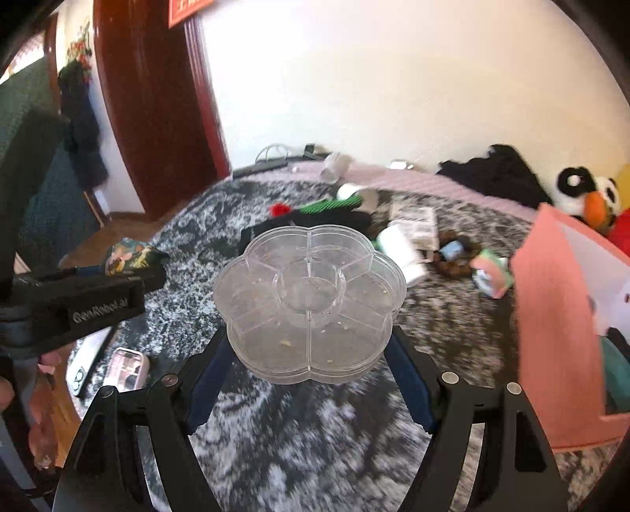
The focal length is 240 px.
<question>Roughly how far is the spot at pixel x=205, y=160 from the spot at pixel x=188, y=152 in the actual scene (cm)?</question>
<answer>around 17 cm</answer>
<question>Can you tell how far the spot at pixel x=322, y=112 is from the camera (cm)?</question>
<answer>around 60 cm</answer>
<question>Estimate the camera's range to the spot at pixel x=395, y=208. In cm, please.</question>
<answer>around 41 cm</answer>
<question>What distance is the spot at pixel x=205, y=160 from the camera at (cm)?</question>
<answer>around 153 cm</answer>
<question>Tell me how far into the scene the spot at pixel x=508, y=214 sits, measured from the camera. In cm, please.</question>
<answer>around 38 cm</answer>
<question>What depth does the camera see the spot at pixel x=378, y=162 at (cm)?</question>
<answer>around 65 cm</answer>
